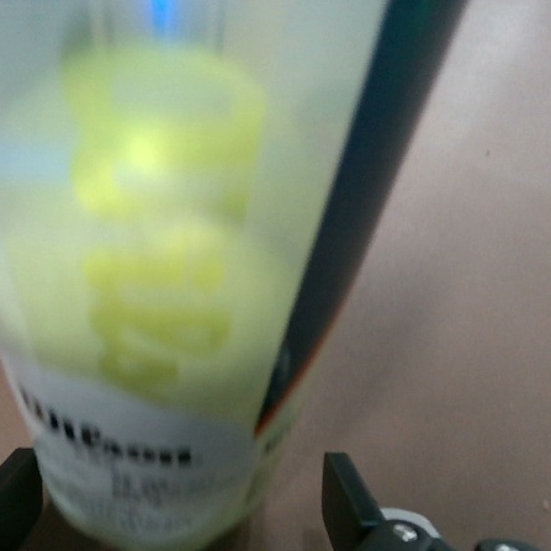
the can located at x=174, y=467 separation from fingertips - 7 cm
